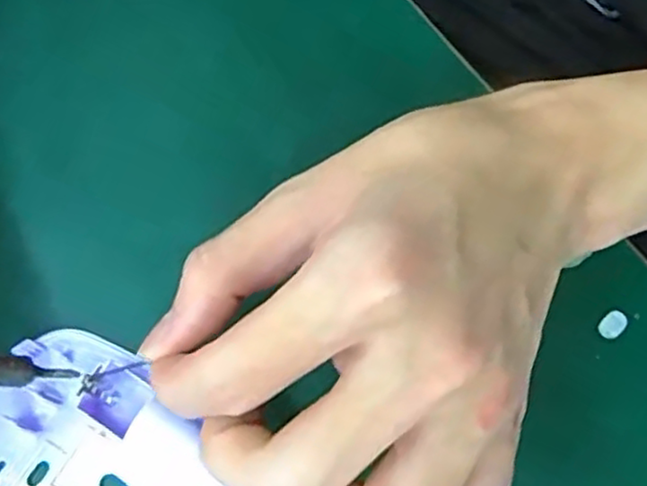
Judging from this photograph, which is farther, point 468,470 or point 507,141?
point 507,141

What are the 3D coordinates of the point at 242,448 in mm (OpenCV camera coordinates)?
(-19, 48, 162)

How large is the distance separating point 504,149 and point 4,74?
19.2cm

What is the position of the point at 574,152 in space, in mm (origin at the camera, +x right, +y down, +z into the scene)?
(72, -26, 193)

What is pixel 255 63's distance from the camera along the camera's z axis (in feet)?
0.89

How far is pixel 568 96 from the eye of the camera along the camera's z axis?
0.20 meters

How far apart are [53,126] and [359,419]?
0.17 metres

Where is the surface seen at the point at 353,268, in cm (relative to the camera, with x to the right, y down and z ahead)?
(0.6, 0.5, 14.6)

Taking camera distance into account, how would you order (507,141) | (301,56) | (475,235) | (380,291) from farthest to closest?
(301,56)
(507,141)
(475,235)
(380,291)

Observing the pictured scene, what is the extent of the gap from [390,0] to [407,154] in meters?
0.12

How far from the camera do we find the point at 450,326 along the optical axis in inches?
5.92

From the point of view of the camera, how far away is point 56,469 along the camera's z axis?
0.20m

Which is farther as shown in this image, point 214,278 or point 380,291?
point 214,278

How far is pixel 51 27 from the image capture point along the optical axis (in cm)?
27.5

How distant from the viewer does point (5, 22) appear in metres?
0.28

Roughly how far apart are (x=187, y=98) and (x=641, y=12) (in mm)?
187

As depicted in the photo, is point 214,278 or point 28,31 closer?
point 214,278

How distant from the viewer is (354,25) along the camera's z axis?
27.8 cm

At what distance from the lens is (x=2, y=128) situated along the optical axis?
0.842 ft

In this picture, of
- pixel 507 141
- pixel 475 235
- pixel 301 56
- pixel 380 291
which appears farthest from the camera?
pixel 301 56

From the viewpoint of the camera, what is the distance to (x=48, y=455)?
20.3 centimetres

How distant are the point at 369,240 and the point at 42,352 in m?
0.12

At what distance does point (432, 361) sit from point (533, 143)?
0.246 feet
